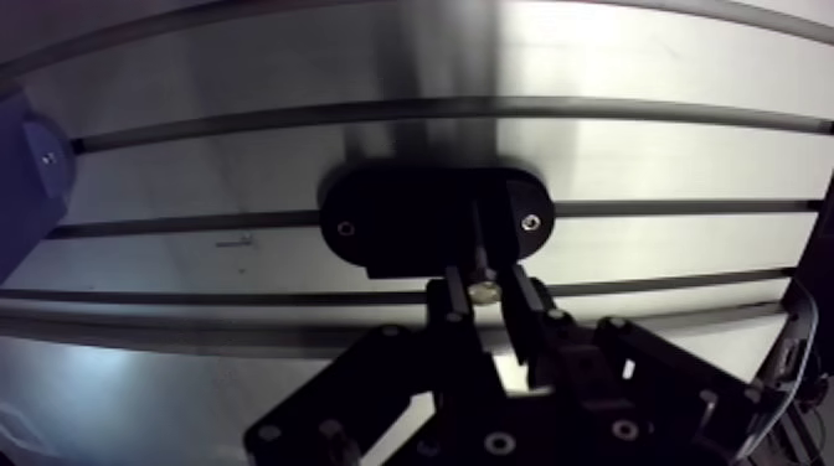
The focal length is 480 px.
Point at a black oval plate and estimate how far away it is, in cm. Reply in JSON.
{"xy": [397, 223], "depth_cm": 20.5}
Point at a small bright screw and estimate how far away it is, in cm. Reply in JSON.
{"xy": [345, 227], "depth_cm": 20.8}
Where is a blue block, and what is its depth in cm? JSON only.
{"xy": [26, 174], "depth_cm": 18.5}
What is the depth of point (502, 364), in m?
0.26
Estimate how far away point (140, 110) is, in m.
0.19
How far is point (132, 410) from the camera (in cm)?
30.4
